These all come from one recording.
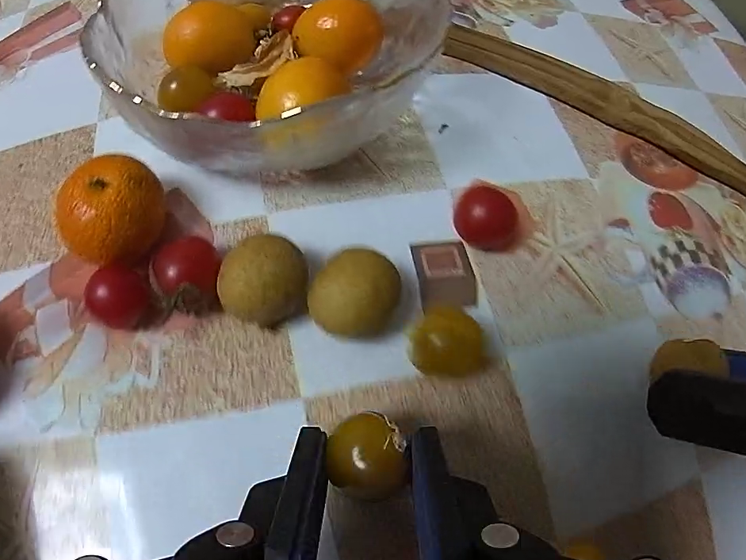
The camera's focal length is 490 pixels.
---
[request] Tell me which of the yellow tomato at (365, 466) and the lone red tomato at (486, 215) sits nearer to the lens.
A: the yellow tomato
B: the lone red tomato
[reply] A
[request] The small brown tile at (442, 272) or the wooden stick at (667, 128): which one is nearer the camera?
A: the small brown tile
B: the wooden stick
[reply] A
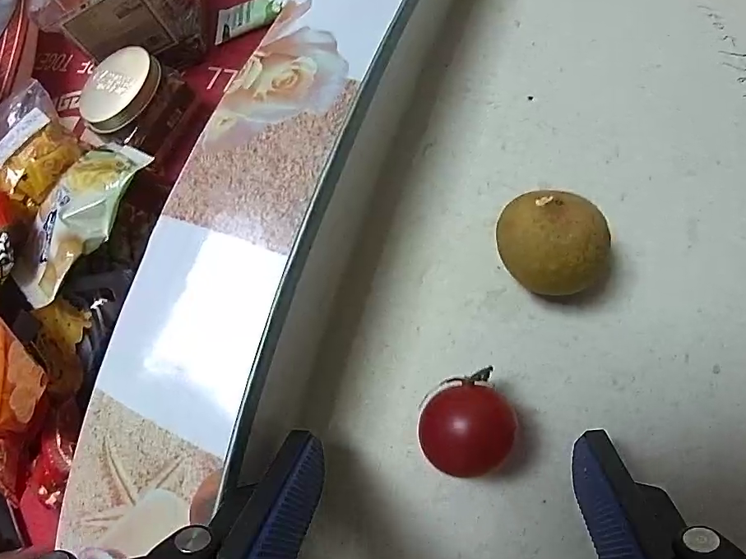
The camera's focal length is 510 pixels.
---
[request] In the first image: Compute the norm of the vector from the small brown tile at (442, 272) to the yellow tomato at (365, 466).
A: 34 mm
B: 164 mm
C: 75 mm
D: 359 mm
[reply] C
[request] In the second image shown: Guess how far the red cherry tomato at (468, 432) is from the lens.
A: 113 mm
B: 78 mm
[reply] A
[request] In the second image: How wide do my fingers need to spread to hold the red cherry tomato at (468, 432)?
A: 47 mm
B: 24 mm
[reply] B
